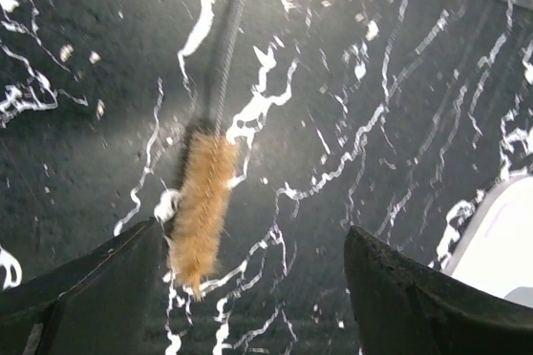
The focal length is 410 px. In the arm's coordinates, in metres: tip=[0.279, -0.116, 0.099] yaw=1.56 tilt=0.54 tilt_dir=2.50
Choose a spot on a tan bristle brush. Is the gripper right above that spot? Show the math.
Tan bristle brush: pixel (213, 152)
Spot straight below the gripper: (205, 160)
Gap right in the picture ≈ 0.005 m
Gap up in the picture ≈ 0.003 m
Picture right, in the arm's axes = (cos(yaw), sin(yaw)) = (cos(1.56), sin(1.56)) = (0.011, 1.000)
Picture up, in the arm's axes = (-sin(yaw), cos(yaw)) = (-1.000, 0.011)
Move = gap right · picture right + gap up · picture up = 0.005 · (0.011, 1.000) + 0.003 · (-1.000, 0.011) = (-0.003, 0.005) m
New position = tip + move = (0.279, -0.116) + (-0.003, 0.005) = (0.276, -0.111) m
Length of the move = √((-0.003)² + 0.005²) = 0.006 m
Lined up (within 0.02 m)? 0.006 < 0.02, so yes
